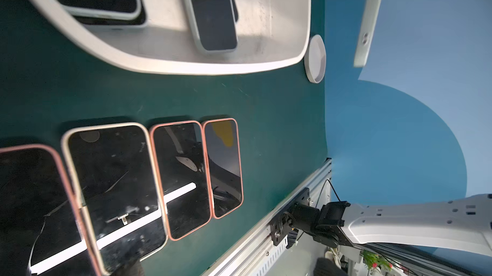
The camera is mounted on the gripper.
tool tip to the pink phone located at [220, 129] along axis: 8.4 inches.
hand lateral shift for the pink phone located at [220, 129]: Left 0.5 inches.
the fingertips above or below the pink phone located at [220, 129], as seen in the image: Below.
